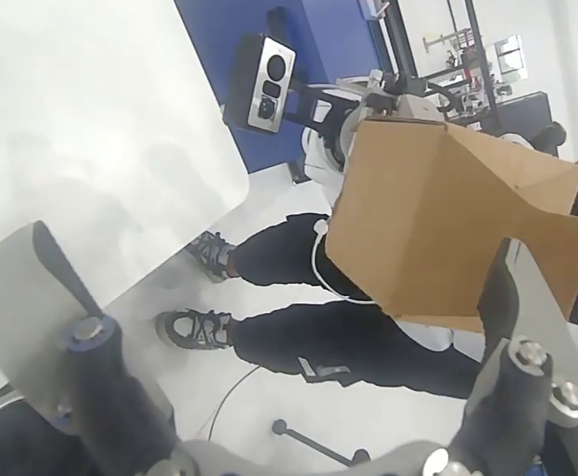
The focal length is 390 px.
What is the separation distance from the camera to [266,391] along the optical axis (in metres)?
1.72

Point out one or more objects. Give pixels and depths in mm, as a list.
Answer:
- carton (445, 216): 154 mm

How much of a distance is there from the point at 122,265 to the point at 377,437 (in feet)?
8.13

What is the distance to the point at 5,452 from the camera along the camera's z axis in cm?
70.3

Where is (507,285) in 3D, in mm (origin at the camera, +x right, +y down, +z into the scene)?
(62, 13, 106)

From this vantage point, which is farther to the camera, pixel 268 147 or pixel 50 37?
pixel 268 147

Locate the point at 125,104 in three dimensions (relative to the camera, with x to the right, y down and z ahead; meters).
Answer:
(-0.213, -0.174, 0.507)

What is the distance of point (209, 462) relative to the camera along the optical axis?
0.205 feet

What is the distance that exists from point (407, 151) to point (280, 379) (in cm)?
178.8

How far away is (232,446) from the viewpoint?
1499mm

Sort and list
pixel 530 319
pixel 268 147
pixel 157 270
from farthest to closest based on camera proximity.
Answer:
1. pixel 157 270
2. pixel 268 147
3. pixel 530 319

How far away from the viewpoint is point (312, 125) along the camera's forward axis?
33.2cm

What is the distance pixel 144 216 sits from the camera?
1.665 ft

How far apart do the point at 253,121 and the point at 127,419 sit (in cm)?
23.3

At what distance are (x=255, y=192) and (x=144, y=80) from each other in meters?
1.38

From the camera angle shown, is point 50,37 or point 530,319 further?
point 50,37

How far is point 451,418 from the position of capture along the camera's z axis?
148.73 inches

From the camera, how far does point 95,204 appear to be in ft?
1.48
